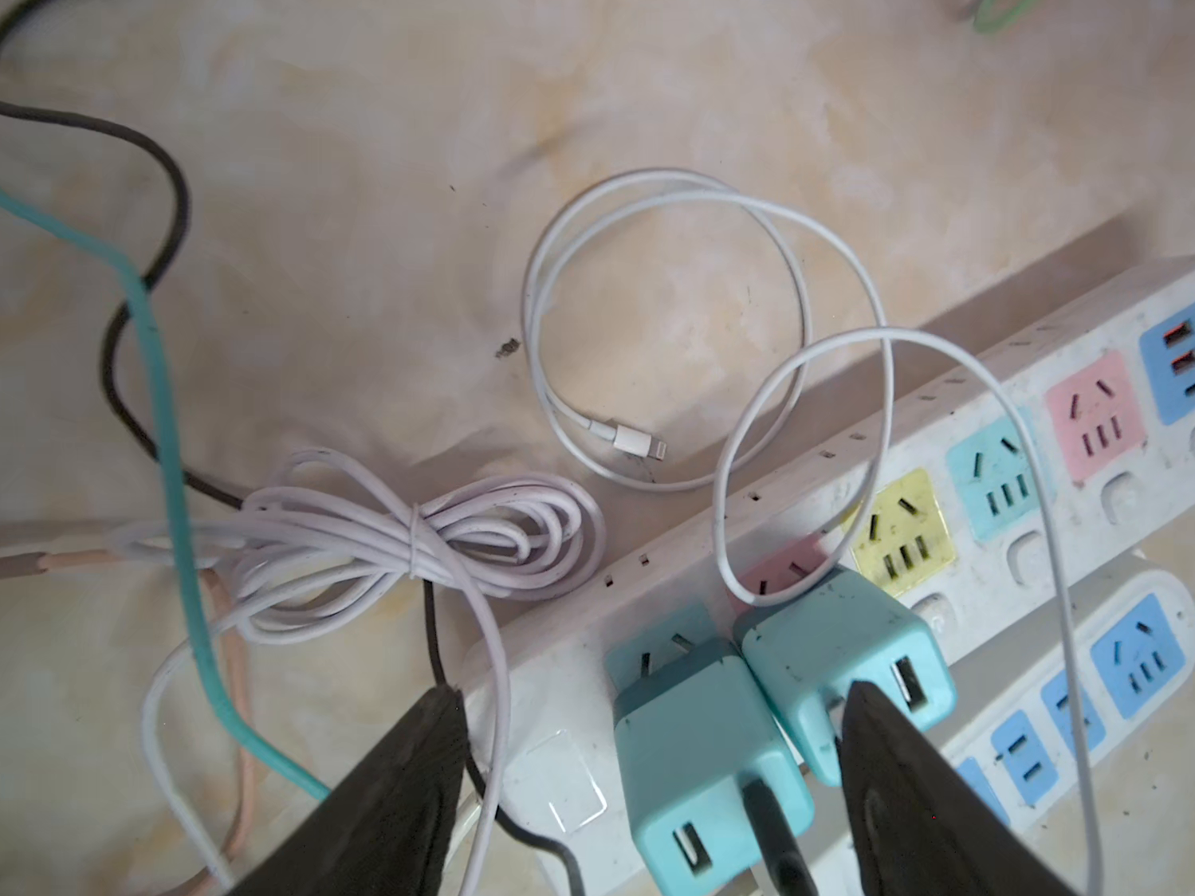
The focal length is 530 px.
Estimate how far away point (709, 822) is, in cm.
12.0
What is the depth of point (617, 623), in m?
0.161
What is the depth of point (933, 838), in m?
0.065
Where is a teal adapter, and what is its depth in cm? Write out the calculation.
Position in the image: (701, 753)
Edges: (626, 811), (780, 727)
Size in pixels = √((780 - 626)² + (811 - 727)²) = 175 px
Actual size ≈ 4.0 cm
Depth = focal length × actual size / size in pixels = 530 × 4.0 / 175 = 12.1 cm
